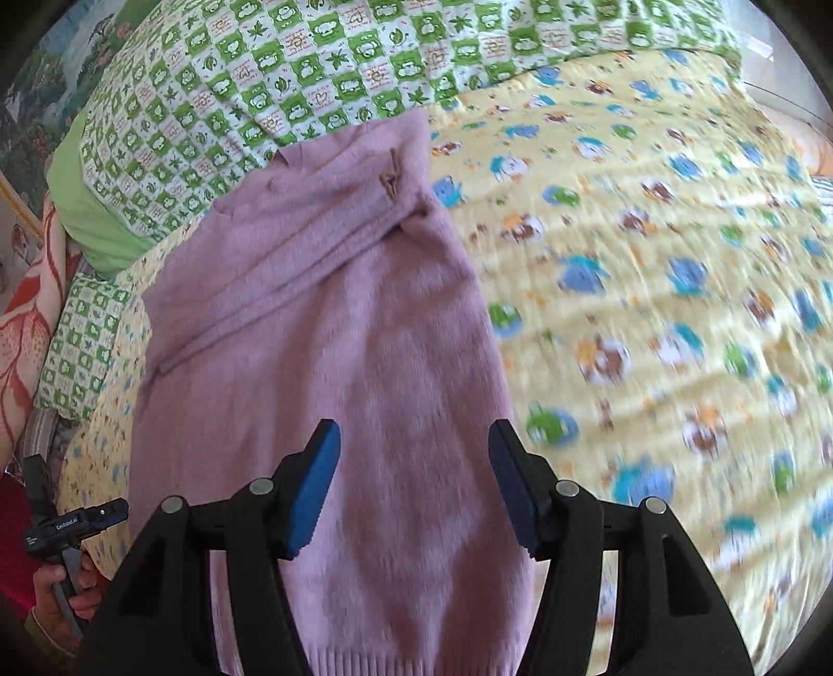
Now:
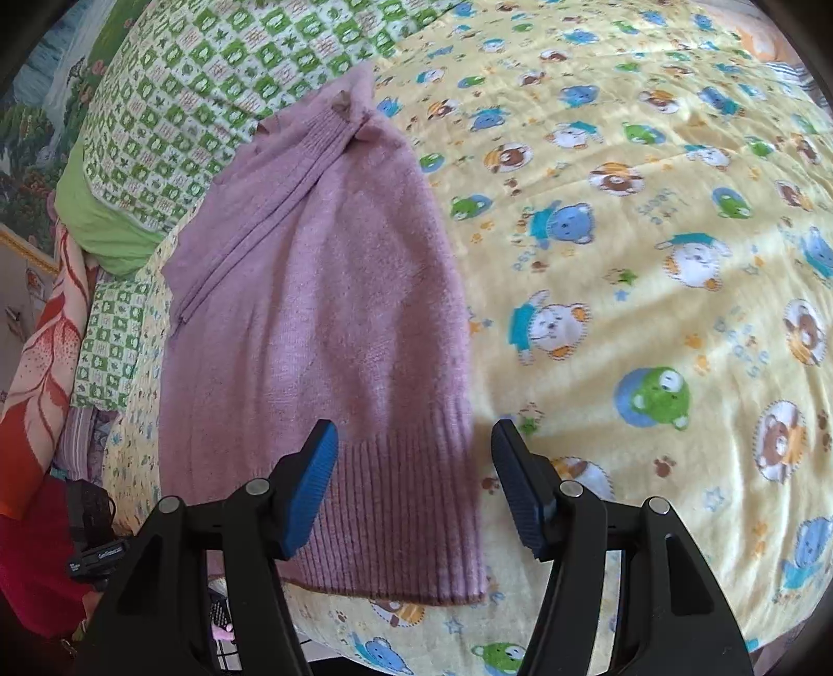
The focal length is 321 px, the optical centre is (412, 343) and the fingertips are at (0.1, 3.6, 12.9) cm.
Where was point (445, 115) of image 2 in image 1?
[525, 239]
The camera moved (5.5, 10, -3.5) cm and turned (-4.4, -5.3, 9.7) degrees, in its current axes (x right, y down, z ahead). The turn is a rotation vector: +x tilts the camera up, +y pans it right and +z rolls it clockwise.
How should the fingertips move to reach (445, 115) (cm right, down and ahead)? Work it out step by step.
Match in image 1: (525, 239)
Lens distortion: noticeable, but triangulation still works here
Corrected for the turn = (525, 239) rotated by (4.4, 5.3, -9.7) degrees = (541, 185)
Disparity in x = 541 − 445 = 96 px
Pixels from centre = 541 − 412 = 129 px
Depth = (focal length × move right − pixels from centre × move ahead) / disparity = (321 × 5.5 − 129 × (-3.5)) / 96 = (1765.5 − (-451.5)) / 96 = 2217 / 96 = 23.1 cm
Right of the camera ≈ 2.9 cm
Down from the camera ≈ -20.3 cm
From the fingertips = (right, down, depth) − fingertips = (2.9, -20.3, 23.1) − (0.1, 3.6, 12.9) = (2.8, -23.9, 10.2) cm
Between the fingers? no
